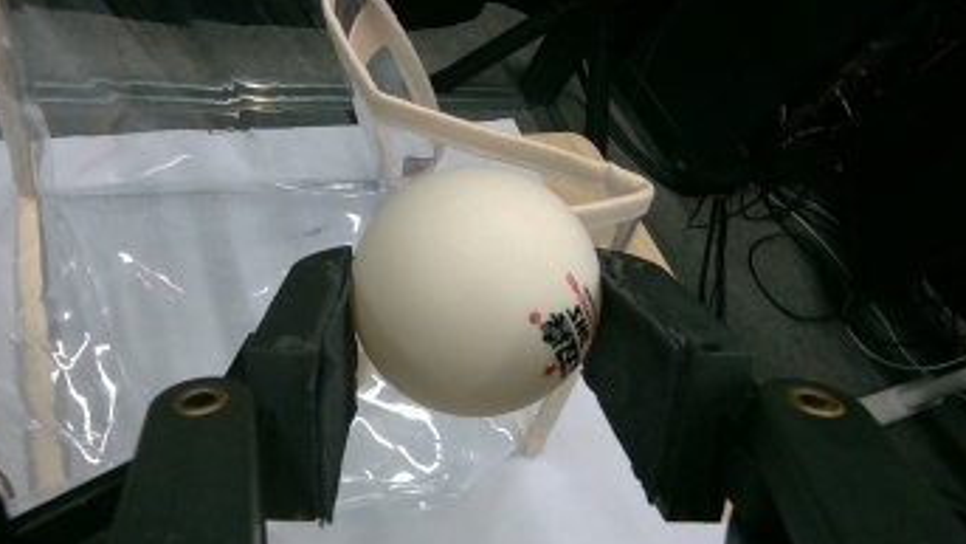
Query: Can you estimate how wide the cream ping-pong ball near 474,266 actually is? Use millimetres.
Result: Side to side, the width of the cream ping-pong ball near 474,266 is about 35 millimetres.
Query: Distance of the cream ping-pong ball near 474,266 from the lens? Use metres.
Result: The range from the camera to the cream ping-pong ball near 474,266 is 0.079 metres.
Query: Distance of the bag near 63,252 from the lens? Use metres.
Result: From the lens, the bag near 63,252 is about 0.328 metres away.
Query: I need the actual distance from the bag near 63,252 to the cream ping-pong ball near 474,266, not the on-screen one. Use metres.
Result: Taking depth into account, the bag near 63,252 and the cream ping-pong ball near 474,266 are 0.319 metres apart.
